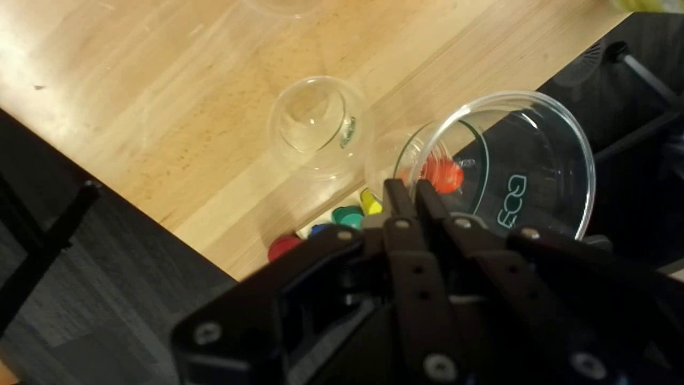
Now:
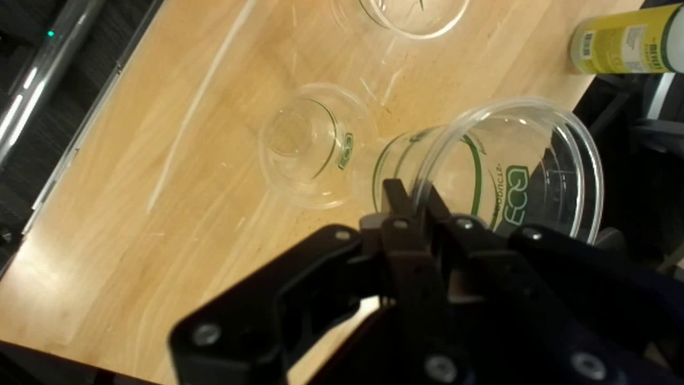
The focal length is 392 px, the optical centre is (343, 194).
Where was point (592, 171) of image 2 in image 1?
moved
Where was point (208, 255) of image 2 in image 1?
[156, 52]
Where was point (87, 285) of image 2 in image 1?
[27, 34]
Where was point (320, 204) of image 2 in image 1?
[286, 43]
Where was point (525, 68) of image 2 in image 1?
out of view
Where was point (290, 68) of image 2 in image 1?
out of view
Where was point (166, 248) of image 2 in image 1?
[115, 27]
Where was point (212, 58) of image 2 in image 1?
out of view
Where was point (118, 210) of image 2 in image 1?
out of view
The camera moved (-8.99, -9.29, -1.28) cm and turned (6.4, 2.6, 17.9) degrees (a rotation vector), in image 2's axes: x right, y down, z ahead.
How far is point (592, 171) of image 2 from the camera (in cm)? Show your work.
Same point in image 1: it moved, so can't triangulate
Depth by eye ≈ 19.4 cm
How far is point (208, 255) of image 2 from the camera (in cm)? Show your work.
Same point in image 1: (156, 52)
Lens distortion: small
Without the rotation = (156, 52) rotated by (-6.4, -2.6, -17.9) degrees = (111, 162)
Shift in x = 111 - 208 = -97 px
Pixels from centre = 111 - 343 = -232 px
Depth = (focal length * move right - pixels from centre * move ahead) / shift = (392 * (-8.99) - (-232) * (-1.28)) / (-97) = (-3524.08 - 296.96) / (-97) = -3821.04 / (-97) = 39.4 cm
